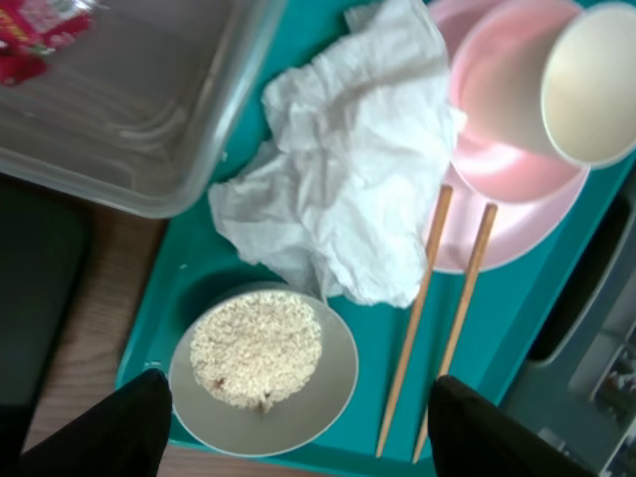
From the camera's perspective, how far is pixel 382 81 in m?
0.226

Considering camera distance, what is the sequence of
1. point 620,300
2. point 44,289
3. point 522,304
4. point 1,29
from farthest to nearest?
1. point 522,304
2. point 620,300
3. point 44,289
4. point 1,29

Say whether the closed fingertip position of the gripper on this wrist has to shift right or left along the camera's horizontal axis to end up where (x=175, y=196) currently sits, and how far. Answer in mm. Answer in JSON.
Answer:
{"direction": "left", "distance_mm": 53}

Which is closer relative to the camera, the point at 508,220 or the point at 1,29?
the point at 1,29

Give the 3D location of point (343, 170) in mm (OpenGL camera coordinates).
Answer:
(13, 36, -230)

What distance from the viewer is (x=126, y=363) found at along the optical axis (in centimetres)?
27.6

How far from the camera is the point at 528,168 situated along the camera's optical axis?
29.8 cm

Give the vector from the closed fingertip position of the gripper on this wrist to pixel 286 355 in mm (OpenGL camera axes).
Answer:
(-18, -48, -204)

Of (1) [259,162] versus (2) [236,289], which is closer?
(1) [259,162]

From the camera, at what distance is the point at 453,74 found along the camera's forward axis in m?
0.278

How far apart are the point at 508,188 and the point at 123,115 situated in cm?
24.8

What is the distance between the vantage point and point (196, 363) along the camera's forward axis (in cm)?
29.1

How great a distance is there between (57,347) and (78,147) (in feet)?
0.439

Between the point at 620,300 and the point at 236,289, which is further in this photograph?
the point at 620,300

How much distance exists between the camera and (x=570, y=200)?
12.73 inches

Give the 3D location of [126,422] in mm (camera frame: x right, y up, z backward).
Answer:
(-32, -31, -71)

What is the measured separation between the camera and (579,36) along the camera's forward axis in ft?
0.730

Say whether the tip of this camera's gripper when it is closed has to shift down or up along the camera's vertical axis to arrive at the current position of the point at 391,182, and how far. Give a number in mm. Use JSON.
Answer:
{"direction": "up", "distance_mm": 65}

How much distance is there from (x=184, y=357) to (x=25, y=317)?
0.337 feet

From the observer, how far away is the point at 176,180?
0.175 m

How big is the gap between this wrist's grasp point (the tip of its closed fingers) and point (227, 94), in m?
0.123

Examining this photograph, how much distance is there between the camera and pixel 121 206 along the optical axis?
166mm

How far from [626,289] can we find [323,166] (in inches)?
9.91

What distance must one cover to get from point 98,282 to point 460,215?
0.255 metres

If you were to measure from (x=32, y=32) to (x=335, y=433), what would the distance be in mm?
338

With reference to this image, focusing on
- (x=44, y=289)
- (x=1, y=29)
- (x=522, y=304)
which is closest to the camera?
(x=1, y=29)

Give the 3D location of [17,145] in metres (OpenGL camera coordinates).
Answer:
(-0.170, 0.053, -0.236)
